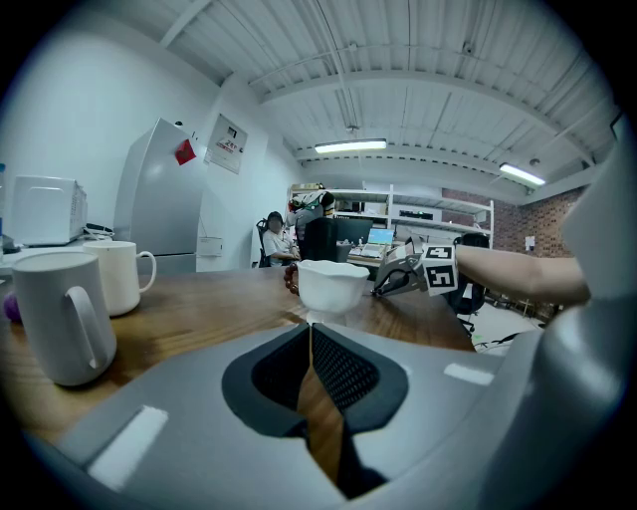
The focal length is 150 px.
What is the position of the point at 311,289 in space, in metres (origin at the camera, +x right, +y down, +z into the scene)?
(-0.010, 0.049, 0.200)

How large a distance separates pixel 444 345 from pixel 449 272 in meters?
0.12

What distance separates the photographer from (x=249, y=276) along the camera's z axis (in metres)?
0.45

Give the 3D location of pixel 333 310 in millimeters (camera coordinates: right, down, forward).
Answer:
(22, 77, 196)

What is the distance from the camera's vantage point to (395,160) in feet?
8.93

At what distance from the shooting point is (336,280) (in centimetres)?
18.5

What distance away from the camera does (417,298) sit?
0.39 metres

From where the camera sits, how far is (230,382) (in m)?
0.03

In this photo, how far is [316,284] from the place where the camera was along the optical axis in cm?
19.4

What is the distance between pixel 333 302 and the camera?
19.2 centimetres

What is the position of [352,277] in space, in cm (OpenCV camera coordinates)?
(4.5, 3.1, 18.9)

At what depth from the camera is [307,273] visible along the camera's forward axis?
0.20 m

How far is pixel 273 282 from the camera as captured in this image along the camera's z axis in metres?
0.42
